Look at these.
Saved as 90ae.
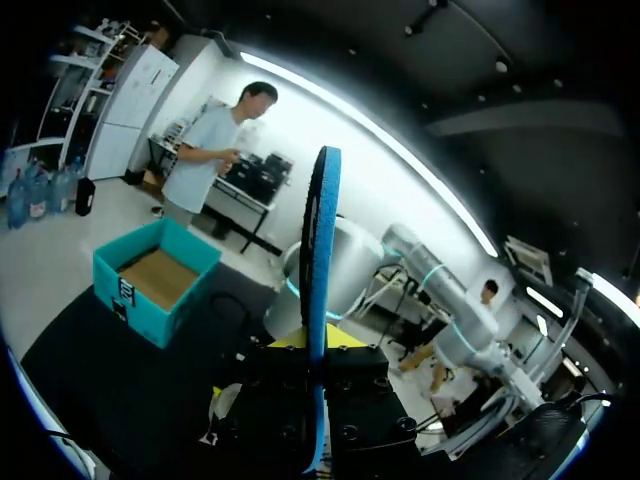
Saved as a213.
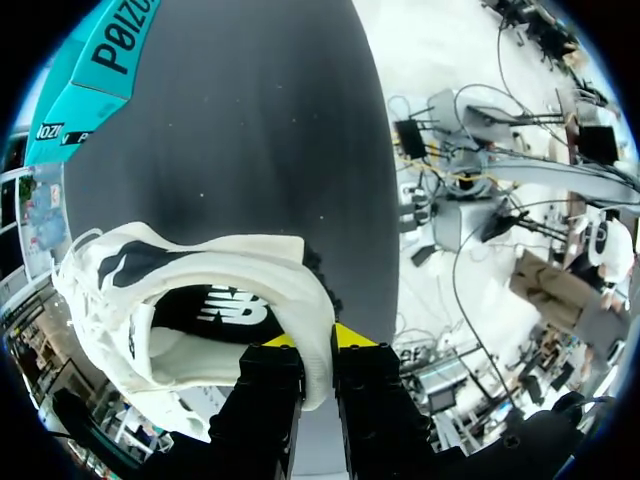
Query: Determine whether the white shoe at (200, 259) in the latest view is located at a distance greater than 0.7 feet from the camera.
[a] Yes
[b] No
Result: b
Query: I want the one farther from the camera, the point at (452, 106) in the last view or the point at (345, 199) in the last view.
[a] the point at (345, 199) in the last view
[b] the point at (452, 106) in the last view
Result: b
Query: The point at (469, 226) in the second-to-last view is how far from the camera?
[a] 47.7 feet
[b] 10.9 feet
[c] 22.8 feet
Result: b
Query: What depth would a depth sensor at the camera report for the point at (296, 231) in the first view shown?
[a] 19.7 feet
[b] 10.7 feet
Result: b
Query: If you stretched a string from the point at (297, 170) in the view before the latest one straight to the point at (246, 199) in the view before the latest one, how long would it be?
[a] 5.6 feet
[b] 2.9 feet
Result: b
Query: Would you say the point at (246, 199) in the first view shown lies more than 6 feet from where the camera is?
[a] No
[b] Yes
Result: b
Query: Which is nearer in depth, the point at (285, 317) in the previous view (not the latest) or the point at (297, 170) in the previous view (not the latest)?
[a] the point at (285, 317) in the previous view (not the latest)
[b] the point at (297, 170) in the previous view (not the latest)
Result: a
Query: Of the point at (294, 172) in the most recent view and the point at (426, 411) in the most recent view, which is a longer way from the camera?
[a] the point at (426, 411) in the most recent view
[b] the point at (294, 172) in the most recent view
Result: a
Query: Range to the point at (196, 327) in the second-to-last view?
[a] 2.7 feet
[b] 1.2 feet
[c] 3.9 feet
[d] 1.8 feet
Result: d
